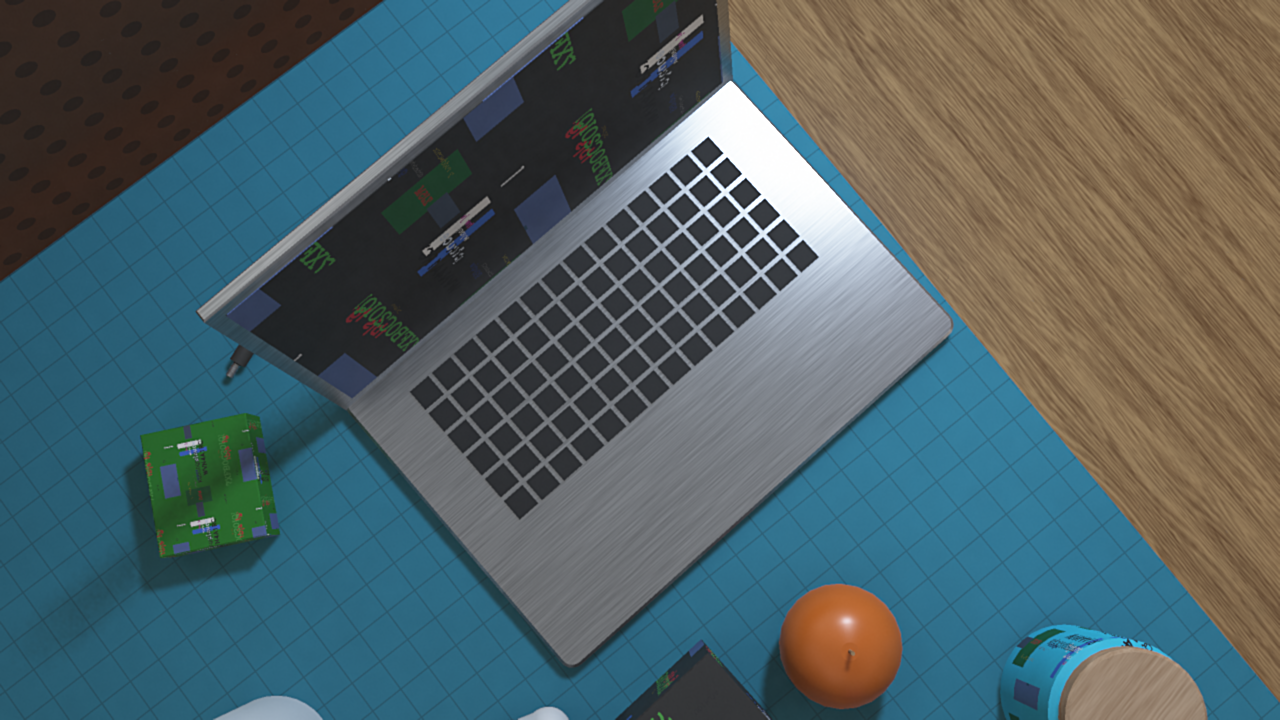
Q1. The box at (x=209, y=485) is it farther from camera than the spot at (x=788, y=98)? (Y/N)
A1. N.

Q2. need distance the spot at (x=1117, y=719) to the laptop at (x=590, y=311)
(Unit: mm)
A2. 399 mm.

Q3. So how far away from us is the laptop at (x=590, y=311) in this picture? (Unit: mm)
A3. 809 mm.

